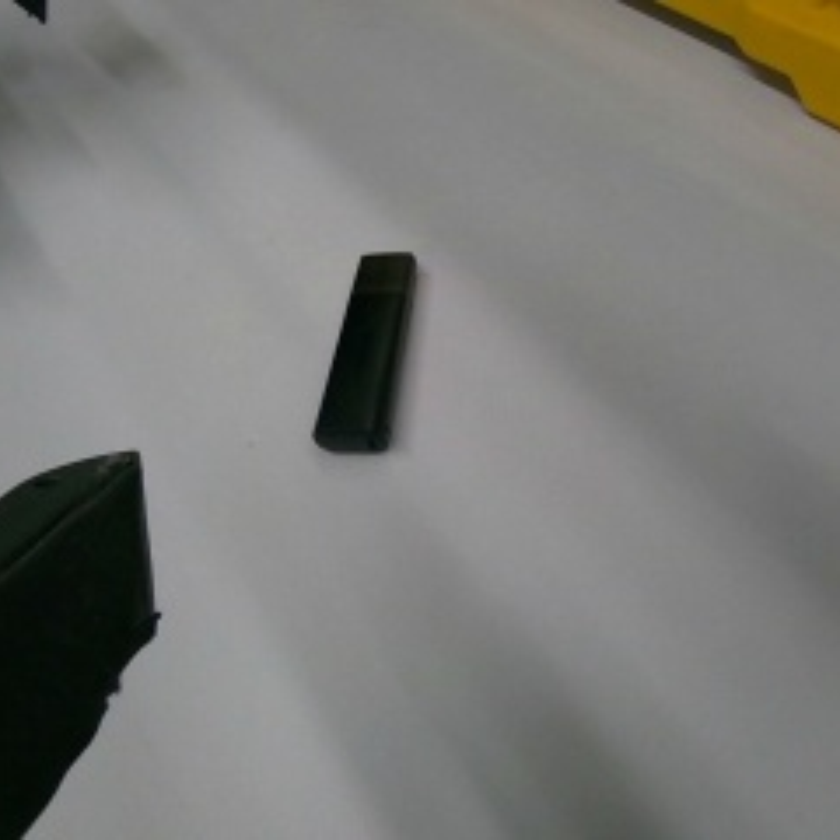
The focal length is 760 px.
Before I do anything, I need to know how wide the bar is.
approx. 0.018 metres
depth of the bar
approx. 0.195 metres
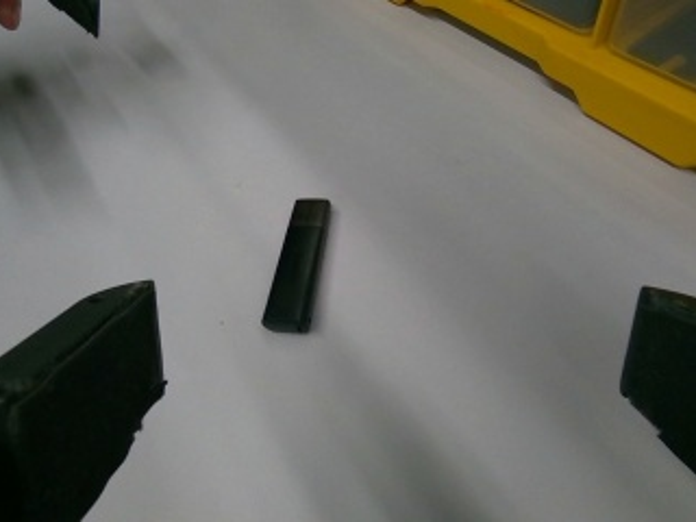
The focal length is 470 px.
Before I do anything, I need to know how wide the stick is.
approx. 0.017 metres
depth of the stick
approx. 0.189 metres
